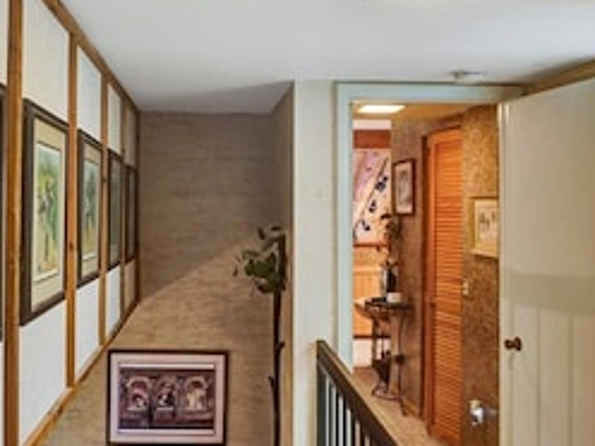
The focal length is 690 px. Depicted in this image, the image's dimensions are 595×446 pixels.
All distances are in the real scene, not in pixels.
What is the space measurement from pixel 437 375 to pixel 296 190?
7.42 feet

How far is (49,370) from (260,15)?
1308mm

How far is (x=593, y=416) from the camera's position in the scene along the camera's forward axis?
308 cm

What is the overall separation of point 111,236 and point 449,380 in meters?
2.71

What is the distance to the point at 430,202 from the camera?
5.28 meters

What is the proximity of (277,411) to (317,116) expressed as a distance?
1.93 meters

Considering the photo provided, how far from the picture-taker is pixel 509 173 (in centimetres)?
366

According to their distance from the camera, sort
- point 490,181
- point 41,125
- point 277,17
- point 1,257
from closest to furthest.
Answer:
1. point 1,257
2. point 41,125
3. point 277,17
4. point 490,181

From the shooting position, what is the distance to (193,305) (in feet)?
15.9

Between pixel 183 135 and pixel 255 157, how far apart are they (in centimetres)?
54

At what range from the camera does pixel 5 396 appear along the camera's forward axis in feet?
4.97

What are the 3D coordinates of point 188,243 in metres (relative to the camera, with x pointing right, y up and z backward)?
(-0.79, -0.14, -4.84)

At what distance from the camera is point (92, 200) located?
270 cm

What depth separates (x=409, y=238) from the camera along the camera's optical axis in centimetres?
578

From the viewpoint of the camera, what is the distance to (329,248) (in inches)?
137

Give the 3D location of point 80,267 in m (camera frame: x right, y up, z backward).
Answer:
(-0.79, -0.16, -2.44)

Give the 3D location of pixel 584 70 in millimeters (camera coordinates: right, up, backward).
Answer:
(1263, 686, -3196)

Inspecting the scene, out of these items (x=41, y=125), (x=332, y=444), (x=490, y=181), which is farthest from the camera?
(x=490, y=181)

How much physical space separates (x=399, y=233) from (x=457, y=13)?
12.5 ft

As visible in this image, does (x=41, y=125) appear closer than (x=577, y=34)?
Yes

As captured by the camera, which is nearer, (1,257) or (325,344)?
(1,257)

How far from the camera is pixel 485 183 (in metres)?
4.31
